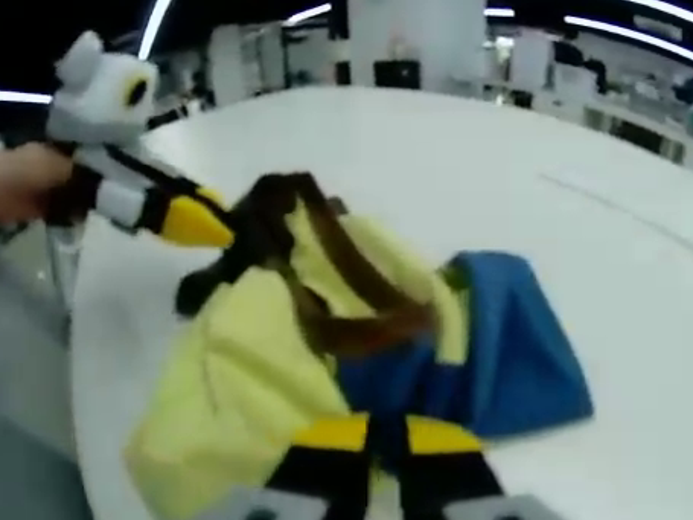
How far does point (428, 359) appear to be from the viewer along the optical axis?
12.5cm

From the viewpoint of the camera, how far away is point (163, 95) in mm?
4486

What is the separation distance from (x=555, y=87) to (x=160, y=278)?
254.1 centimetres

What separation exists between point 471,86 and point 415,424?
316.8 centimetres

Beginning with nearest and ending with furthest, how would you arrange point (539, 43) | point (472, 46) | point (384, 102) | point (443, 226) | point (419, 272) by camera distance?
point (419, 272), point (443, 226), point (384, 102), point (539, 43), point (472, 46)

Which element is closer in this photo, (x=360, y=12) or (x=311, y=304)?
(x=311, y=304)

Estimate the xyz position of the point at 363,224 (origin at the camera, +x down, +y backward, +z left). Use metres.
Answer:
(-0.022, -0.202, -0.011)

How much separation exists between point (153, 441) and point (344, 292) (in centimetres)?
13.1

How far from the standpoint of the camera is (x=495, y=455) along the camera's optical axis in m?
0.119

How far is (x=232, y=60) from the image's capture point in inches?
190.80

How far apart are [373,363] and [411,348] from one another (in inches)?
0.70

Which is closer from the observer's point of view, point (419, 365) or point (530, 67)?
point (419, 365)

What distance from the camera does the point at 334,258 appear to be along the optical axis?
0.615ft

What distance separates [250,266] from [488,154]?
16.75 inches

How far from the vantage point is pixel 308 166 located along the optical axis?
458mm

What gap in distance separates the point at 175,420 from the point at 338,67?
3.742 m

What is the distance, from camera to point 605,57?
10.972ft

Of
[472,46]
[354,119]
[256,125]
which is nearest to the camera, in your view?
[354,119]

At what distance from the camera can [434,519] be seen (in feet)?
0.169

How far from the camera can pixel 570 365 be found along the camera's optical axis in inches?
5.36

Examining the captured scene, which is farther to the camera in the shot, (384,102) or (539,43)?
(539,43)

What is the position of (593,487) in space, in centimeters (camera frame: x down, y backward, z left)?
(11.0, -8.8, -11.4)

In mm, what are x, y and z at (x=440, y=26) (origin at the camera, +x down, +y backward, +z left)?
(-2058, -2160, -763)
